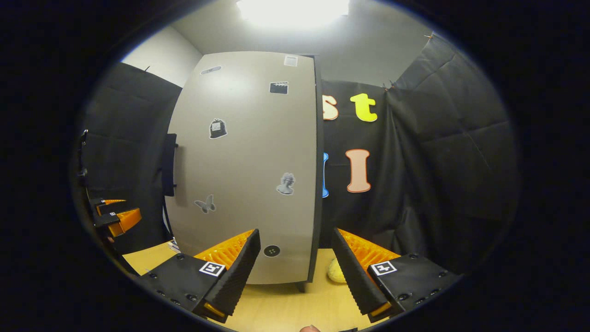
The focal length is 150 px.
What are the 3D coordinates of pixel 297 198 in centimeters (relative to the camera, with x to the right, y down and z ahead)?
(0.5, 7.2, 31.3)

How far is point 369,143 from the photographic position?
85.6 cm

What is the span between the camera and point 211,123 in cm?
27.2

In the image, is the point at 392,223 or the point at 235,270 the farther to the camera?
the point at 392,223

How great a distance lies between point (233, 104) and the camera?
0.929 feet

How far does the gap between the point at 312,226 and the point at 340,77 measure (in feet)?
3.921

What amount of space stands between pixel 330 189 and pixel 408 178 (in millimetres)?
502

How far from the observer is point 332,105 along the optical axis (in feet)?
2.931

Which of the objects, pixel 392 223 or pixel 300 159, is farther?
pixel 392 223

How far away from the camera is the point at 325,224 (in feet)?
2.744

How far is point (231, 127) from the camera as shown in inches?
11.12

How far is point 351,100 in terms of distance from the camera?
894 mm

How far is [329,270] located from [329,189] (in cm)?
52.4

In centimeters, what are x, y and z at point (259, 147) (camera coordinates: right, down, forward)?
(-7.6, -5.1, 29.6)

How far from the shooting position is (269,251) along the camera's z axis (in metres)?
0.295

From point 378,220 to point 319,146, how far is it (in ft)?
2.586

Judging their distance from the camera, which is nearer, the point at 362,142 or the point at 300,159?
the point at 300,159

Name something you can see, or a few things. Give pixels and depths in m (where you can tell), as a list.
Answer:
- sticker-covered door [249,161]: 0.291 m
- table [286,308]
